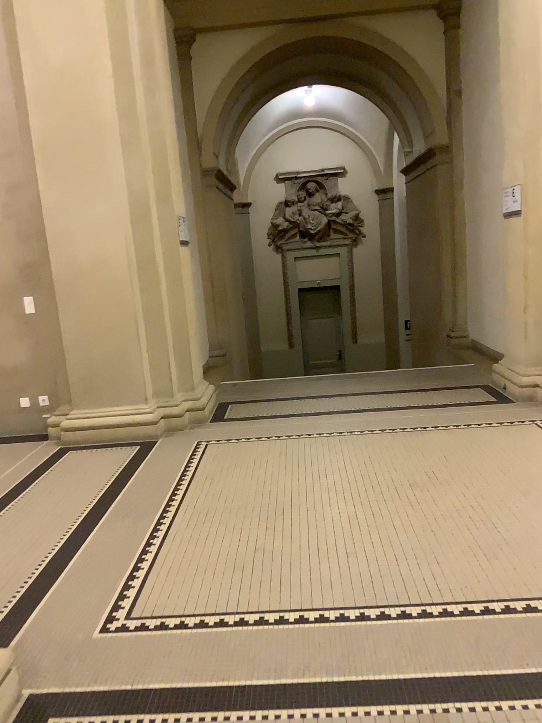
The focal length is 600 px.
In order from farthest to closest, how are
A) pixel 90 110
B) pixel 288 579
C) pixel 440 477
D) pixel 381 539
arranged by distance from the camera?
pixel 90 110 > pixel 440 477 > pixel 381 539 > pixel 288 579

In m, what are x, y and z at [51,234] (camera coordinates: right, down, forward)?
(-1.76, -0.95, 4.80)

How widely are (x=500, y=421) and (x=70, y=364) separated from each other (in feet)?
11.3

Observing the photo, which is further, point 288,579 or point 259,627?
point 288,579

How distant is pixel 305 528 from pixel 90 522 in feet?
4.06

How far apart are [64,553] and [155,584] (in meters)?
0.64

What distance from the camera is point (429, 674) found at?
2031mm

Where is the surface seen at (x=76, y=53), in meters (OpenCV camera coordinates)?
(-1.47, -2.28, 4.55)

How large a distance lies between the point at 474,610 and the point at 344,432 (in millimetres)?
2419

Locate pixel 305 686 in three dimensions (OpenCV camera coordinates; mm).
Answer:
(118, 1118, 2016)

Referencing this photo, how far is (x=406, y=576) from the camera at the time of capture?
262 cm

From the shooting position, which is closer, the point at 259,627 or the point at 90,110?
the point at 259,627

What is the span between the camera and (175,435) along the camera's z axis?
4.95m

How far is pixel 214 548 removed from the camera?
3012 millimetres

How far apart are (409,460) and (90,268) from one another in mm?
2869

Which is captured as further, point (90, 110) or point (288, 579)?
point (90, 110)

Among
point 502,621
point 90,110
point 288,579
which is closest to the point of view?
point 502,621

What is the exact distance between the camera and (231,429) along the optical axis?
4973mm

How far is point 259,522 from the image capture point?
326cm

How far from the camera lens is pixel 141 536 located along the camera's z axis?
3.19 m

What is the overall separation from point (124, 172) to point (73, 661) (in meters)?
3.70

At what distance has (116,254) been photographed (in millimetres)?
4812

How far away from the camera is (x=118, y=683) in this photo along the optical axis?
82.0 inches
